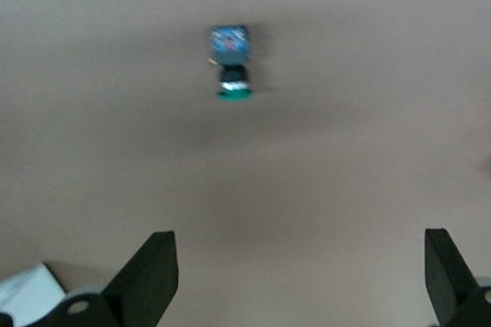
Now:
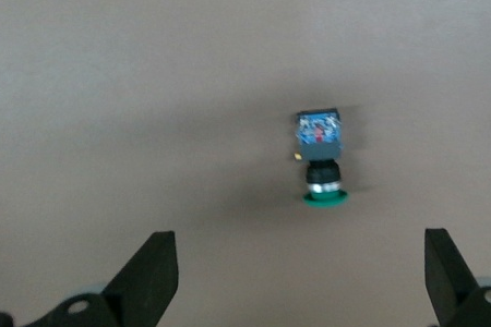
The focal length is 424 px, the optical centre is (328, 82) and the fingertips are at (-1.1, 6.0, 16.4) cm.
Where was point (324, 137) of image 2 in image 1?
[234, 48]
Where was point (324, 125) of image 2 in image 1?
[234, 38]
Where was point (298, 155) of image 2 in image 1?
[212, 60]
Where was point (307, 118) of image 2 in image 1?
[219, 31]
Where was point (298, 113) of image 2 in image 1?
[212, 27]
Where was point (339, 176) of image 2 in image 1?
[246, 77]
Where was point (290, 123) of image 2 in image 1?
[209, 36]
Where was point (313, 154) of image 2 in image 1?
[225, 60]
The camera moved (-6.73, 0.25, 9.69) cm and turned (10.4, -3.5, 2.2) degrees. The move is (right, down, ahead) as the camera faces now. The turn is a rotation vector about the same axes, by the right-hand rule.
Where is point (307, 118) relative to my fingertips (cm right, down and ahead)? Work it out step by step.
In image 1: (219, 31)
Lens distortion: small
With the camera's turn undone = (219, 31) rotated by (-10.4, 3.5, -2.2) degrees = (246, 112)
Shift in x = 246 − 307 = -61 px
Pixels from centre = 246 − 328 = -82 px
Depth = (focal length × move right − pixels from centre × move ahead) / shift = (424 × (-6.73) − (-82) × 9.69) / (-61) = (-2853.52 − (-794.58)) / (-61) = -2058.94 / (-61) = 33.8 cm
Right of the camera = (x − centre x) × depth / focal length = (307 − 328) × 33.8 / 424 = -1.7 cm
Down from the camera = (y − centre y) × depth / focal length = (118 − 82) × 33.8 / 424 = 2.9 cm
Offset = (right, down, depth) − fingertips = (-1.7, 2.9, 33.8) − (-1.1, 6.0, 16.4) = (-0.6, -3.1, 17.4) cm
Between the fingers? no
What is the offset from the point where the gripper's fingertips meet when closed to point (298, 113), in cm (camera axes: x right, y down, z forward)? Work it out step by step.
In image 1: (212, 27)
Lens distortion: small
With the camera's turn undone = (212, 27) rotated by (-10.4, 3.5, -2.2) degrees = (240, 108)
Shift in x = 240 − 298 = -58 px
Pixels from centre = 240 − 328 = -88 px
Depth = (focal length × move right − pixels from centre × move ahead) / shift = (424 × (-6.73) − (-88) × 9.69) / (-58) = (-2853.52 − (-852.72)) / (-58) = -2000.8 / (-58) = 34.5 cm
Right of the camera = (x − centre x) × depth / focal length = (298 − 328) × 34.5 / 424 = -2.4 cm
Down from the camera = (y − centre y) × depth / focal length = (113 − 82) × 34.5 / 424 = 2.5 cm
Offset = (right, down, depth) − fingertips = (-2.4, 2.5, 34.5) − (-1.1, 6.0, 16.4) = (-1.3, -3.5, 18.1) cm
Between the fingers? no
